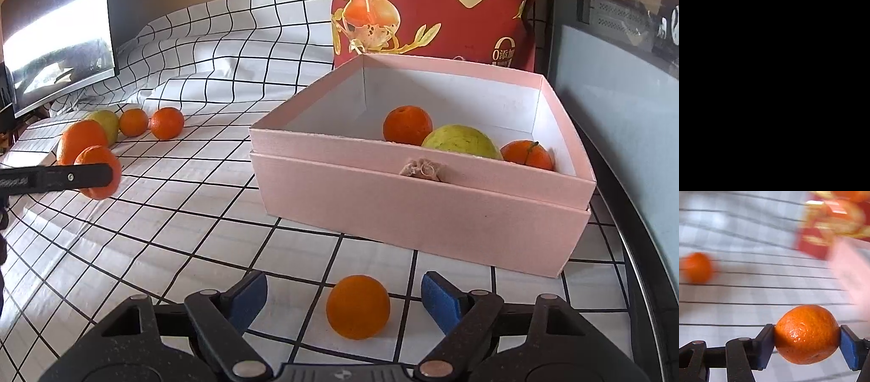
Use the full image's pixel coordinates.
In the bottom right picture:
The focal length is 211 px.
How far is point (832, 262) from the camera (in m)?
0.41
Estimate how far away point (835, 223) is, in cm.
41.3
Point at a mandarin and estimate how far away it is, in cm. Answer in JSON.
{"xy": [806, 334], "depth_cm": 13.4}
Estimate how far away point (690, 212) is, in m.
0.33
